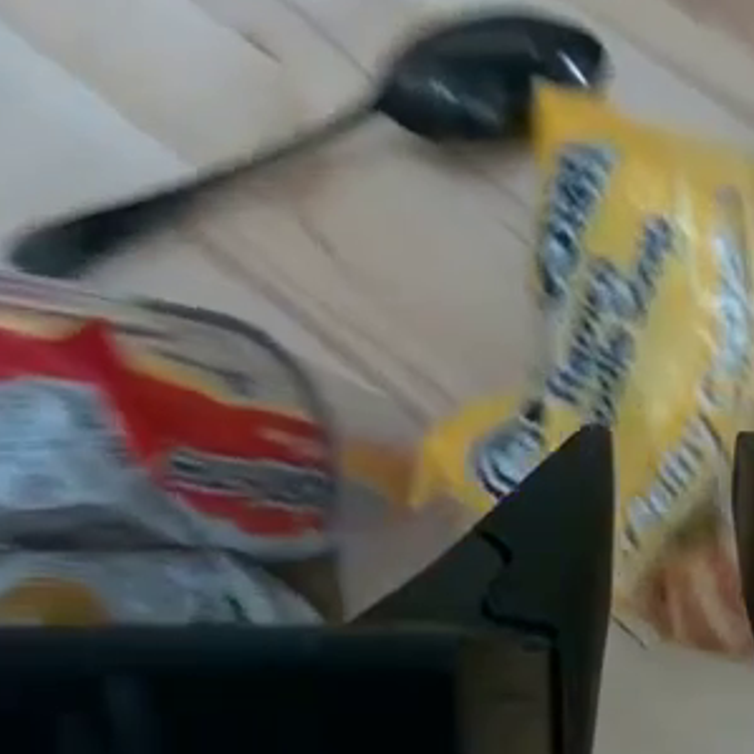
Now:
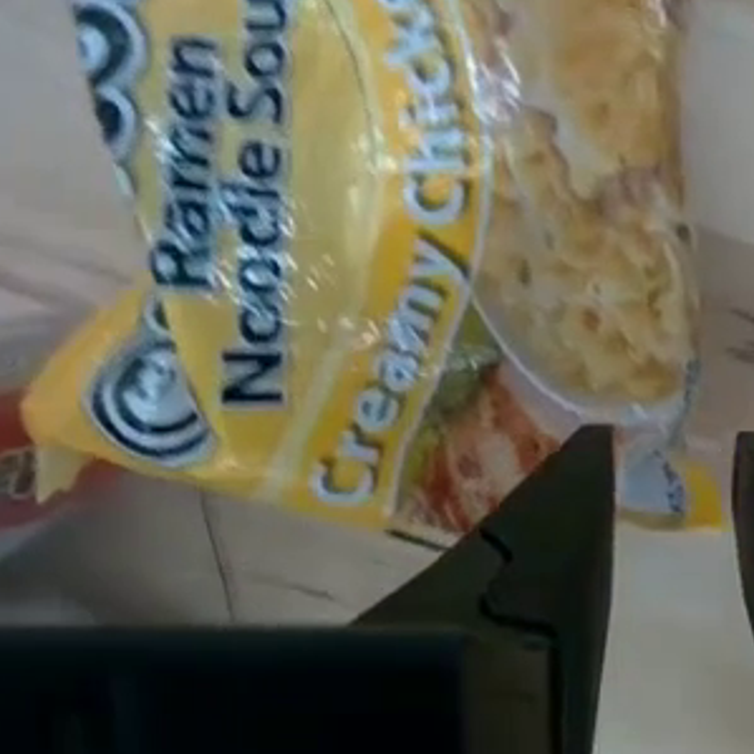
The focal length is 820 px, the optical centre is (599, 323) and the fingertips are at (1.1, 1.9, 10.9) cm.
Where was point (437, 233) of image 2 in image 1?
[710, 417]
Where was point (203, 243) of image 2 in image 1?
[579, 377]
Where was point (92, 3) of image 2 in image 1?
[562, 228]
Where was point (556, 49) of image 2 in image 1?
out of view
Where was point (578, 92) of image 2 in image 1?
out of view
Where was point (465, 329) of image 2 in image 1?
[707, 486]
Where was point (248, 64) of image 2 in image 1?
[631, 285]
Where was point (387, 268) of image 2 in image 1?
[673, 430]
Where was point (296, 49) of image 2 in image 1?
[659, 284]
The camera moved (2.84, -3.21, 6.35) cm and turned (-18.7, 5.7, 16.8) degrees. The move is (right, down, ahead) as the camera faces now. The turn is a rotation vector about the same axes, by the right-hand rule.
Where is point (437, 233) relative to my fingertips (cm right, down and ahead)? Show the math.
Match in image 1: (710, 417)
Lens distortion: small
Without the rotation = (710, 417) rotated by (18.7, -5.7, -16.8) degrees = (613, 125)
Parallax in x = 613 - 437 = 176 px
Pixels from centre = 613 - 599 = 14 px
Depth = (focal length * move right - pixels from centre * move ahead) / parallax = (820 * 2.84 - 14 * 6.35) / 176 = (2328.8 - 88.9) / 176 = 2239.9 / 176 = 12.7 cm
Right of the camera = (x - centre x) * depth / focal length = (437 - 599) * 12.7 / 820 = -2.5 cm
Down from the camera = (y - centre y) * depth / focal length = (233 - 323) * 12.7 / 820 = -1.4 cm
Offset = (right, down, depth) - fingertips = (-2.5, -1.4, 12.7) - (1.1, 1.9, 10.9) = (-3.6, -3.3, 1.8) cm
If I closed now, would that point be between the fingertips? no
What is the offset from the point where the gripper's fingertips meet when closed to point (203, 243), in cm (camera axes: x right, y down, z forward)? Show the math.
Match in image 1: (579, 377)
Lens distortion: small
Without the rotation = (579, 377) rotated by (18.7, -5.7, -16.8) degrees = (472, 124)
Parallax in x = 472 - 203 = 269 px
Pixels from centre = 472 - 599 = -127 px
Depth = (focal length * move right - pixels from centre * move ahead) / parallax = (820 * 2.84 - (-127) * 6.35) / 269 = (2328.8 - (-806.45)) / 269 = 3135.25 / 269 = 11.7 cm
Right of the camera = (x - centre x) * depth / focal length = (203 - 599) * 11.7 / 820 = -5.7 cm
Down from the camera = (y - centre y) * depth / focal length = (243 - 323) * 11.7 / 820 = -1.1 cm
Offset = (right, down, depth) - fingertips = (-5.7, -1.1, 11.7) - (1.1, 1.9, 10.9) = (-6.8, -3.0, 0.8) cm
If I closed now, would that point be between the fingertips? no
